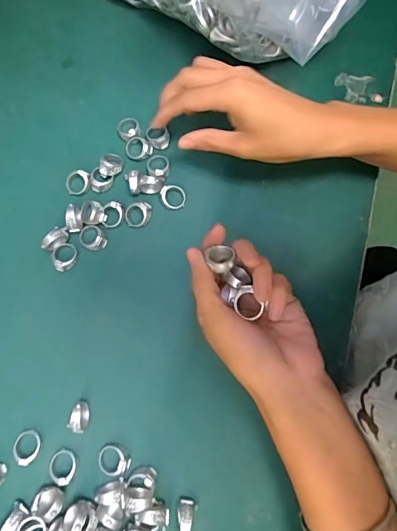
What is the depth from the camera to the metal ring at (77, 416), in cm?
33.2
